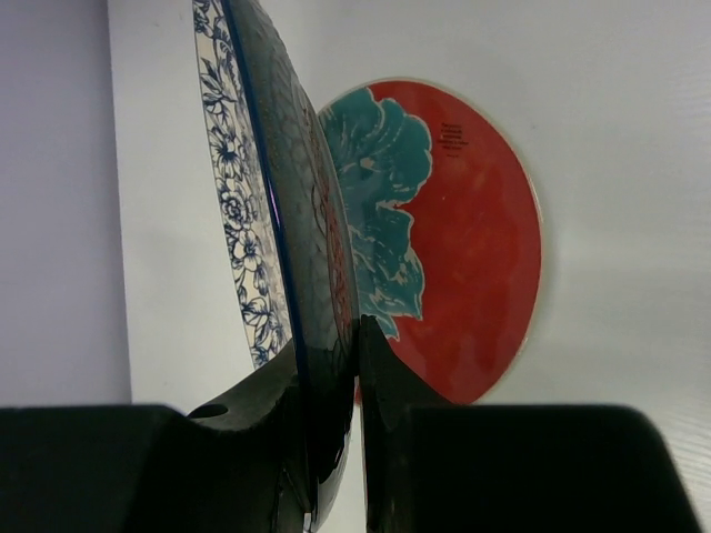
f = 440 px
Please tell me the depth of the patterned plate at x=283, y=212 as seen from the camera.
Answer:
10.5 centimeters
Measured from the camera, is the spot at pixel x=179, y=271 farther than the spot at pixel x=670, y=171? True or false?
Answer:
true
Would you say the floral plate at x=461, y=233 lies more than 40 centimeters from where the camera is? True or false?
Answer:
false
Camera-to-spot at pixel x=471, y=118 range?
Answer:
24.8 centimeters
